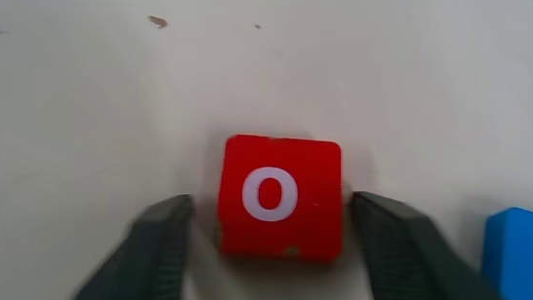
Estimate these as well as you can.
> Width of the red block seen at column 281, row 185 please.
Maybe 1.2 inches.
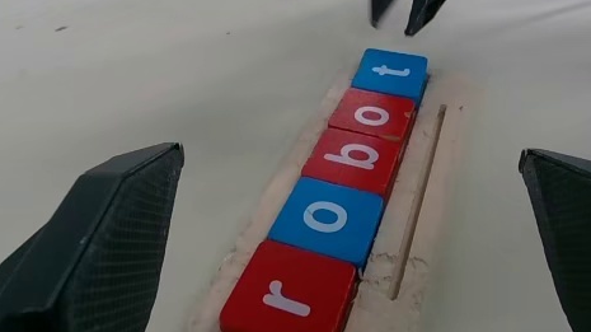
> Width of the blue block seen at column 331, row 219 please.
Maybe 1.3 inches.
